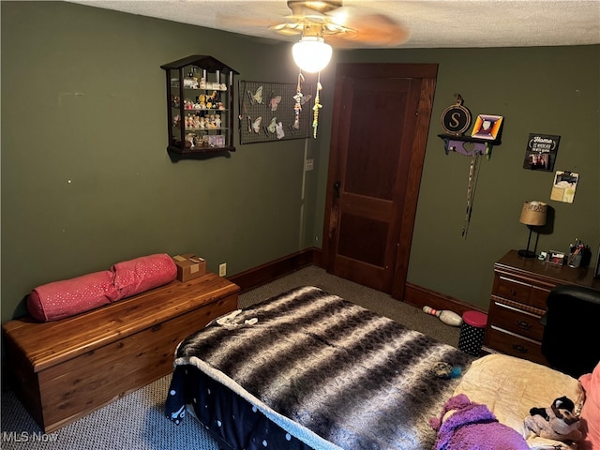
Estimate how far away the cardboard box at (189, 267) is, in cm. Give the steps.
Opposite edges: (173, 260), (205, 260)
True size ≈ 23.9 cm
Size in pixels = 205 - 173 = 32 px
Focal length ≈ 430 px
Distance from the camera = focal length × true size / size in pixels = 430 × 23.9 / 32 = 321.2 cm
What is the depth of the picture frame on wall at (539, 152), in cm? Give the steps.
Opposite edges: (545, 134), (538, 170)
True size ≈ 27.1 cm
Size in pixels = √((545 - 538)² + (170 - 134)²) = 37 px
Distance from the camera = focal length × true size / size in pixels = 430 × 27.1 / 37 = 314.9 cm
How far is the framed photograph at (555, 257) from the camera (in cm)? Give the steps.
Opposite edges: (546, 256), (565, 259)
True size ≈ 13.2 cm
Size in pixels = √((565 - 546)² + (259 - 256)²) = 19 px
Distance from the camera = focal length × true size / size in pixels = 430 × 13.2 / 19 = 298.7 cm
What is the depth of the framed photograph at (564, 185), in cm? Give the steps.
Opposite edges: (567, 171), (561, 202)
True size ≈ 22.7 cm
Size in pixels = √((567 - 561)² + (202 - 171)²) = 32 px
Distance from the camera = focal length × true size / size in pixels = 430 × 22.7 / 32 = 305.0 cm
